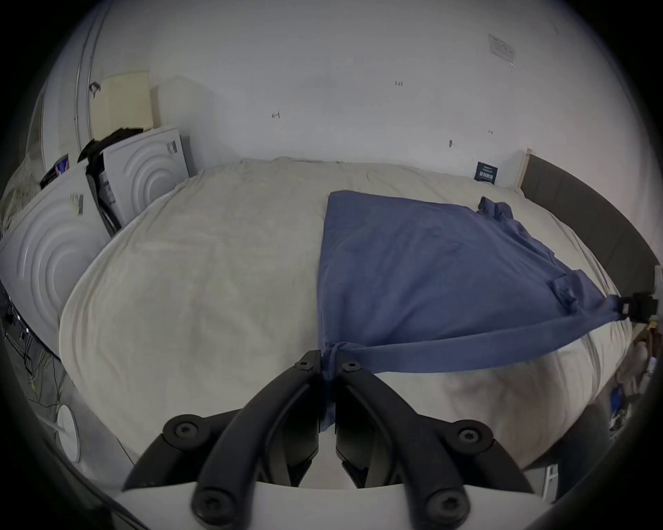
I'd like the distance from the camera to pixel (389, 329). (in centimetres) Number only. 20.9
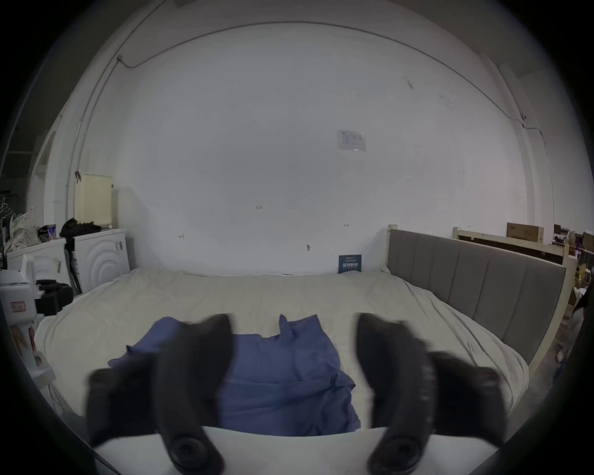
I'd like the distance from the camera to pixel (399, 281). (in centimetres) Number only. 88.0
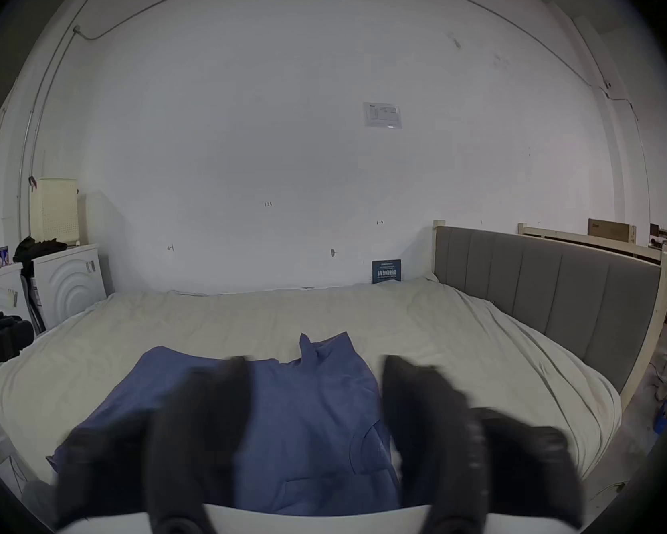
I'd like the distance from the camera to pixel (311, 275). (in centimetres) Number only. 125.9
